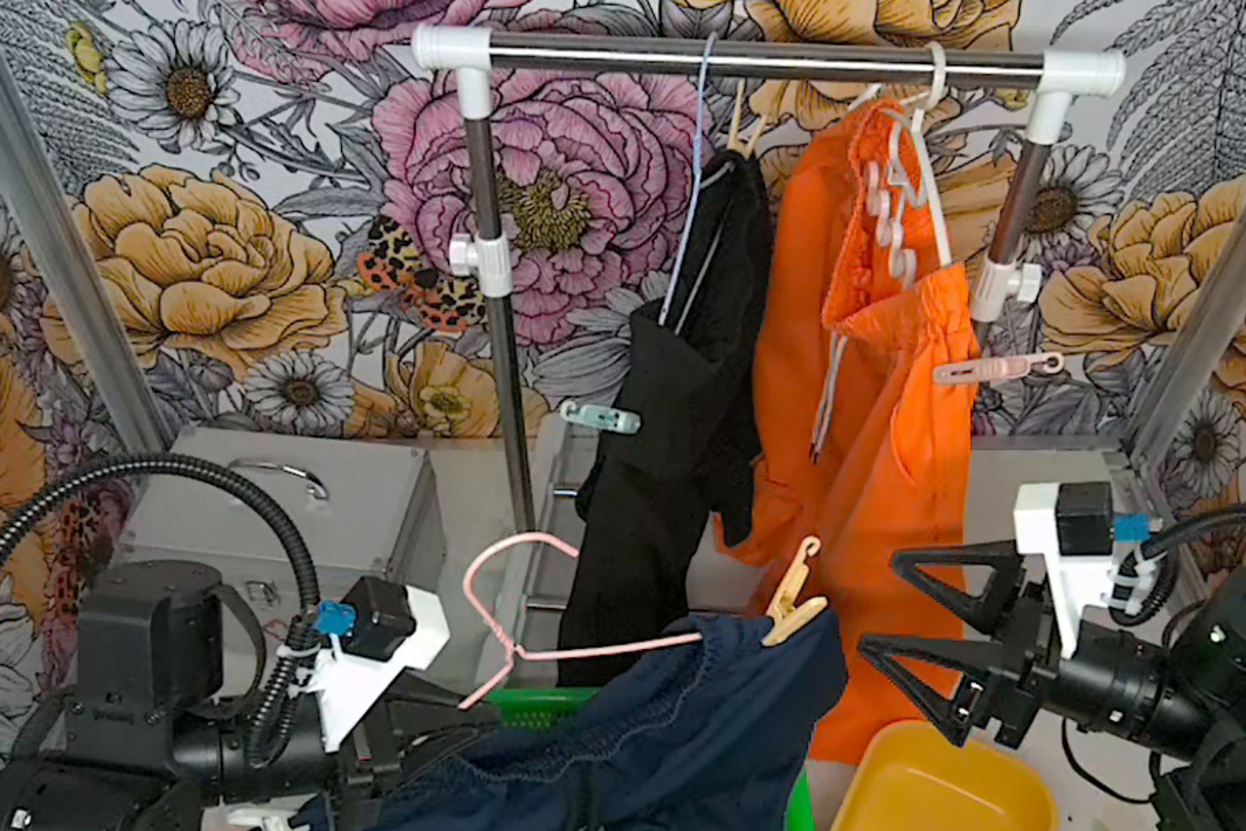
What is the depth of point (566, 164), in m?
1.00
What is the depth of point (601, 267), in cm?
108.8
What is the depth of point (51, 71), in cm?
92.6
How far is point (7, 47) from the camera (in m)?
0.91
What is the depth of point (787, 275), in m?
0.96
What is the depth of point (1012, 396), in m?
1.23
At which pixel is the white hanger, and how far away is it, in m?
(919, 110), 0.714 m
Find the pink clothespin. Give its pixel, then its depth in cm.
(950, 371), 67.4 cm
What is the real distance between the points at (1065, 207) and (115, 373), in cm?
102.0
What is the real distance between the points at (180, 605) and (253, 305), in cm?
72.1
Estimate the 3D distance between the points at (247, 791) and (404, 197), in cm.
67.9
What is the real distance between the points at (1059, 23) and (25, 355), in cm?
100.2
